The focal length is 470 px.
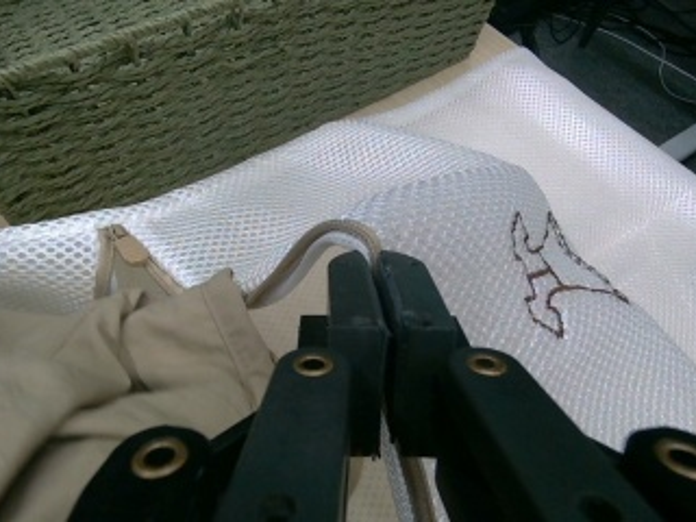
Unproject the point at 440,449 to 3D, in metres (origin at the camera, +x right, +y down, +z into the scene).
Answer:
(0.015, 0.031, 0.079)

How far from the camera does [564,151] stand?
1.223 feet

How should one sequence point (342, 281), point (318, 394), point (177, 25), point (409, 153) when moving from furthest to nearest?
point (409, 153), point (177, 25), point (342, 281), point (318, 394)

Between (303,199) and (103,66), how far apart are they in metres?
0.130

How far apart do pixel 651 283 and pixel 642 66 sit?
63.73 inches

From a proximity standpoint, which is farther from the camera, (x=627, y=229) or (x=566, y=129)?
(x=566, y=129)

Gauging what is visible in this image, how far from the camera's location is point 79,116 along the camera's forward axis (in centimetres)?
21.4

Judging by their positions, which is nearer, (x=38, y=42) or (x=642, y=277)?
(x=642, y=277)

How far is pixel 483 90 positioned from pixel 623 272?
7.17 inches

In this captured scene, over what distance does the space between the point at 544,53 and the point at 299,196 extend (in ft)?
5.130

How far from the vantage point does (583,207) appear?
1.133 ft

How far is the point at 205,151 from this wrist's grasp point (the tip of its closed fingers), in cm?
20.6

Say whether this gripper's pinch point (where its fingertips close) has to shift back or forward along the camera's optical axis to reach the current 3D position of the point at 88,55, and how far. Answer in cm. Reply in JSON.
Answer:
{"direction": "forward", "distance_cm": 8.3}

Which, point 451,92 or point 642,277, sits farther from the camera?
point 451,92

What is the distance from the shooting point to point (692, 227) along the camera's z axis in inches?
13.61

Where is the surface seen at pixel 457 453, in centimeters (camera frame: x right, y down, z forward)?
(1.6, 2.9, 7.1)

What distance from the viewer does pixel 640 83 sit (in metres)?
1.526

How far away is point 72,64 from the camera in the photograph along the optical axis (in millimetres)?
194

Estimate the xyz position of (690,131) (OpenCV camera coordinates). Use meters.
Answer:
(0.970, -0.367, 1.363)

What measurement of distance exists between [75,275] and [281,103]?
15.7 cm

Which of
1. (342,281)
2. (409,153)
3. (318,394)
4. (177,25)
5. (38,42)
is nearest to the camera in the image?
(318,394)

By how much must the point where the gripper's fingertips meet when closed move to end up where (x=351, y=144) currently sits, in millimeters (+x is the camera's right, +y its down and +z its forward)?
(-3, -84, 204)

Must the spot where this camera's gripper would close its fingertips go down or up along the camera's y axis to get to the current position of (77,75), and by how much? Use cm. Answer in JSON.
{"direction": "up", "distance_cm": 8.7}

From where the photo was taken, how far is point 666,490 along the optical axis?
5.3 centimetres

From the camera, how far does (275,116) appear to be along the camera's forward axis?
0.986 feet

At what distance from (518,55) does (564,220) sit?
177 millimetres

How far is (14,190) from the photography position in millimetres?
220
